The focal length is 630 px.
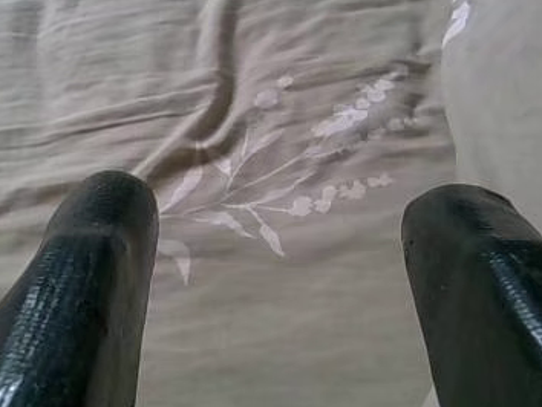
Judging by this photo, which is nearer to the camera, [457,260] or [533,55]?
[457,260]

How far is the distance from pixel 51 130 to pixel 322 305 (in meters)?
0.245

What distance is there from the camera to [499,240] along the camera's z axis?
7.8 centimetres

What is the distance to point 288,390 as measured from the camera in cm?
34.0

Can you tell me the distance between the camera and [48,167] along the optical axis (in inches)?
17.31

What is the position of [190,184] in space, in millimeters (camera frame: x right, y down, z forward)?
(-55, -13, 418)

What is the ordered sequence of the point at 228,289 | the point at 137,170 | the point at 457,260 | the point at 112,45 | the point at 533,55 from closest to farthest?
1. the point at 457,260
2. the point at 533,55
3. the point at 228,289
4. the point at 137,170
5. the point at 112,45

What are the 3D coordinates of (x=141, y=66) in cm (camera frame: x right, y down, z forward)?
(-10.2, -10.8, 47.5)

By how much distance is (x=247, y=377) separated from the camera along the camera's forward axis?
1.139 feet

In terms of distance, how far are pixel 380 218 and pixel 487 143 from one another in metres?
0.101

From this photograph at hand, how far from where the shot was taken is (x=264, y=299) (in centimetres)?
37.0

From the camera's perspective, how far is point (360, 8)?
0.474m

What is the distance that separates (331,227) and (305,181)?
3.8 centimetres

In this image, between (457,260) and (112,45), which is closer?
(457,260)

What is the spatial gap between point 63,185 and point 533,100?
1.003ft

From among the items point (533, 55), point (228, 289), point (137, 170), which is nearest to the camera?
point (533, 55)

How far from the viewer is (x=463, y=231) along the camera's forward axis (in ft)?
0.278

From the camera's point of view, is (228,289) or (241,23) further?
(241,23)

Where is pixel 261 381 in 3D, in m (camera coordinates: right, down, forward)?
(-0.006, 0.099, 0.345)

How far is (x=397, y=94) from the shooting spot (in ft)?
1.410

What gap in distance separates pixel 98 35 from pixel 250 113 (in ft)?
0.517

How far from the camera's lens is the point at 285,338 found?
355mm

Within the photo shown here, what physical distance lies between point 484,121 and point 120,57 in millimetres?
295
